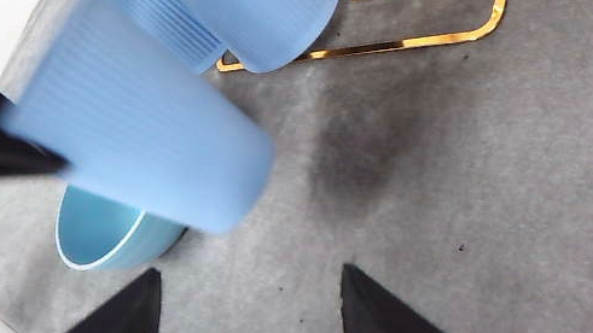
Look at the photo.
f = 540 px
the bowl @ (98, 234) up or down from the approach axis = Down.
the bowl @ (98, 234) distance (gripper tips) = 31.5 centimeters.
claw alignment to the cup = 4.2 centimeters left, then 0.9 centimeters up.
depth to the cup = 20.0 centimeters.
